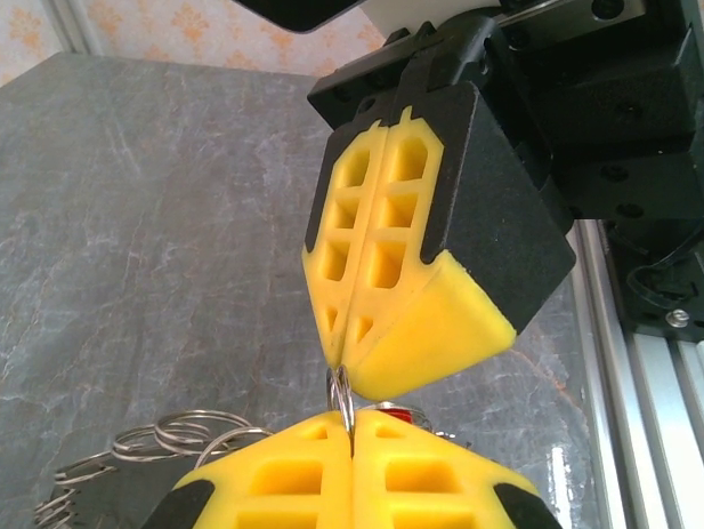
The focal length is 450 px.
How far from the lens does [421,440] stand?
0.252 feet

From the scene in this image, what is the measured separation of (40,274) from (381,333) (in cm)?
37.6

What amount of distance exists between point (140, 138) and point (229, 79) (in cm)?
16.6

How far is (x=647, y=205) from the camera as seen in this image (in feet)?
0.382

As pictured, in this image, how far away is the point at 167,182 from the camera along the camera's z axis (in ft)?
1.469

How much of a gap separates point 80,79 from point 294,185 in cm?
39.5

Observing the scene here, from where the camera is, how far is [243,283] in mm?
358

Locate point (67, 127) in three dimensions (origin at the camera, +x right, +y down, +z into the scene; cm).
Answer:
(-33.4, -16.1, 51.9)

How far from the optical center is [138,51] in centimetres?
70.9

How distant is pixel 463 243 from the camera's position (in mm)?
89

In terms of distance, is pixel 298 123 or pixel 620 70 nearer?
pixel 620 70

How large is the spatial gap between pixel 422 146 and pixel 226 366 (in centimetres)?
25.1

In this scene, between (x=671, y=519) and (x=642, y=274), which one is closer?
(x=671, y=519)

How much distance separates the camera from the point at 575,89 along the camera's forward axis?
10.4 cm

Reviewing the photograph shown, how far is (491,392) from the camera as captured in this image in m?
0.296

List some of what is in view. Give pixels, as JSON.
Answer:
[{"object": "small split ring", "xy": [342, 391]}]

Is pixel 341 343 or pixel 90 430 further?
pixel 90 430

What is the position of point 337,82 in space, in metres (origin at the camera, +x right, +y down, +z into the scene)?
(-0.005, -0.056, 0.139)
